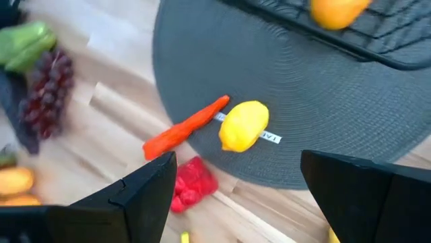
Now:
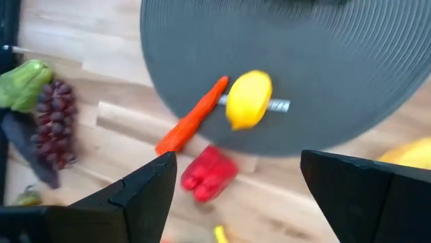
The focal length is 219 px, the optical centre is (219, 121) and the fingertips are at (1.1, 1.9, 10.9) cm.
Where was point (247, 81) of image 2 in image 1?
[246, 110]
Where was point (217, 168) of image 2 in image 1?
[199, 180]
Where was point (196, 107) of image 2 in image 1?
[193, 118]
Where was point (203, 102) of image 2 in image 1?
[200, 114]
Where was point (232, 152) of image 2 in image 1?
[217, 168]
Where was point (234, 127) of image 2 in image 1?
[225, 147]
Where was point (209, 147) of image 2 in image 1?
[196, 158]
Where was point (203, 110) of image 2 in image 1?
[198, 122]
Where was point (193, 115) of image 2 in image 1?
[188, 124]
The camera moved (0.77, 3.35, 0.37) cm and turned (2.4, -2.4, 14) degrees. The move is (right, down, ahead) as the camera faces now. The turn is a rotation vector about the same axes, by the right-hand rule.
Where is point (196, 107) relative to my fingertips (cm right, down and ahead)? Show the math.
In image 1: (193, 118)
Lens distortion: small
Corrected for the turn = (193, 118) rotated by (-2.4, 2.4, -14) degrees = (203, 132)
Disparity in y = 132 - 107 = 25 px
Pixels from centre = 132 - 121 = 11 px
Depth = (focal length * move down - pixels from centre * move ahead) / disparity = (219 * 3.35 - 11 * 0.37) / 25 = (733.65 - 4.07) / 25 = 729.58 / 25 = 29.2 cm
Right of the camera = (x - centre x) * depth / focal length = (196 - 219) * 29.2 / 219 = -3.1 cm
Down from the camera = (y - centre y) * depth / focal length = (107 - 121) * 29.2 / 219 = -1.9 cm
From the fingertips = (right, down, depth) - fingertips = (-3.1, -1.9, 29.2) - (1.1, 1.9, 10.9) = (-4.2, -3.8, 18.3) cm
Between the fingers? no
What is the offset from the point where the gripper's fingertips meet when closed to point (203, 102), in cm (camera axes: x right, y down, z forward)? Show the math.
In image 1: (200, 114)
Lens distortion: small
Corrected for the turn = (200, 114) rotated by (-2.4, 2.4, -14) degrees = (209, 127)
Disparity in y = 127 - 102 = 25 px
Pixels from centre = 127 - 121 = 6 px
Depth = (focal length * move down - pixels from centre * move ahead) / disparity = (219 * 3.35 - 6 * 0.37) / 25 = (733.65 - 2.22) / 25 = 731.43 / 25 = 29.3 cm
Right of the camera = (x - centre x) * depth / focal length = (203 - 219) * 29.3 / 219 = -2.1 cm
Down from the camera = (y - centre y) * depth / focal length = (102 - 121) * 29.3 / 219 = -2.5 cm
From the fingertips = (right, down, depth) - fingertips = (-2.1, -2.5, 29.3) - (1.1, 1.9, 10.9) = (-3.2, -4.4, 18.4) cm
Between the fingers? no
